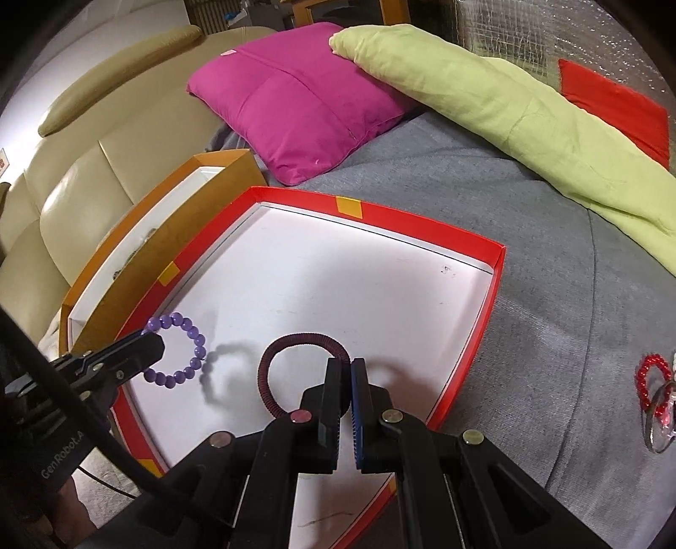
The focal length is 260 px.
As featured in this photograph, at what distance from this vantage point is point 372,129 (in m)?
0.322

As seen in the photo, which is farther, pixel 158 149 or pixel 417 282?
pixel 158 149

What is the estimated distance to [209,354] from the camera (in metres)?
0.181

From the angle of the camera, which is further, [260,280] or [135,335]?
[260,280]

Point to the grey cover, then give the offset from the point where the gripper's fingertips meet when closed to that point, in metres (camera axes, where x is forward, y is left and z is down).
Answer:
(549, 253), offset (0.051, -0.188, -0.077)

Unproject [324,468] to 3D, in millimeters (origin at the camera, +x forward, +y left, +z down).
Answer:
(68, 6, 53)

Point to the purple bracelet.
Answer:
(185, 338)

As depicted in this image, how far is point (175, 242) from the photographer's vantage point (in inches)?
9.45

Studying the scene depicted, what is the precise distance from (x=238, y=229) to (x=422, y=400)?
9.80 inches

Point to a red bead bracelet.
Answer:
(649, 380)

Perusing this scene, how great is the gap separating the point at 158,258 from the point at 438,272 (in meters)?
0.276

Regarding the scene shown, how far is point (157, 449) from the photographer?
0.145m

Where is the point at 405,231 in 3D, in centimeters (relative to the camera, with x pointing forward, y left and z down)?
(18.8, -4.8, -5.0)

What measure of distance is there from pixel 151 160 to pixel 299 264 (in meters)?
0.423

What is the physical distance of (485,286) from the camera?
0.158 metres

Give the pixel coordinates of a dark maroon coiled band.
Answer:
[287, 342]

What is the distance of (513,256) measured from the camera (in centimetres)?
18.5

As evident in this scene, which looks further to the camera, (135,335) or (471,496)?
(135,335)

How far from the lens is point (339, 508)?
4.26 inches

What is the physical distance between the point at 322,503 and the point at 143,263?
27.4 cm

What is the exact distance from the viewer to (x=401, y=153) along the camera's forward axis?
0.301m
